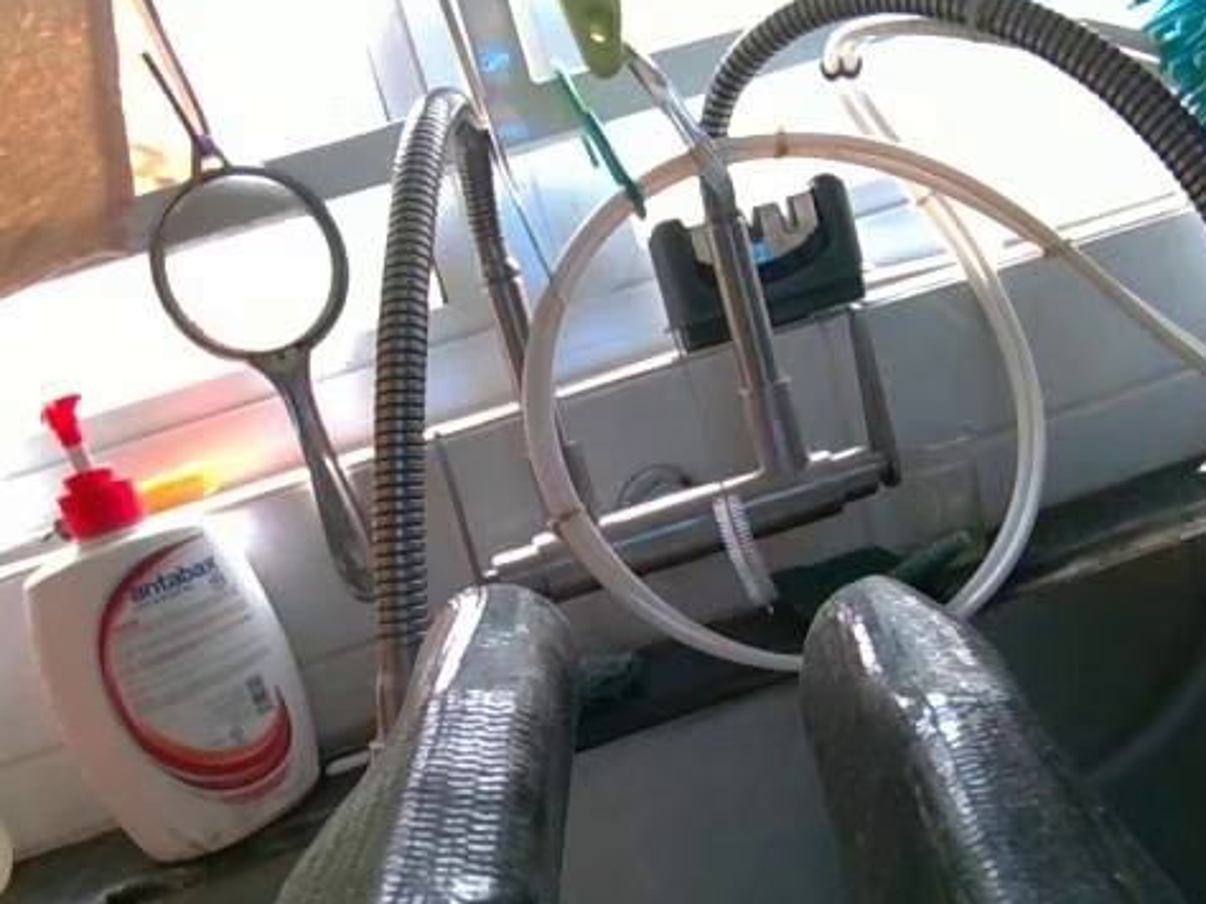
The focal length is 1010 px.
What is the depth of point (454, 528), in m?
0.445
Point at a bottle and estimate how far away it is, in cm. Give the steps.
Pixel: (161, 645)
Endpoints: (69, 477), (248, 835)
Apparent size = sqrt((248 - 69)**2 + (835 - 477)**2) = 400 px
True size ~ 16.4 cm
Distance = focal length * true size / apparent size = 1010 * 16.4 / 400 = 41.4 cm
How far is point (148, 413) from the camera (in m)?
0.524
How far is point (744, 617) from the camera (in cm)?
45.7
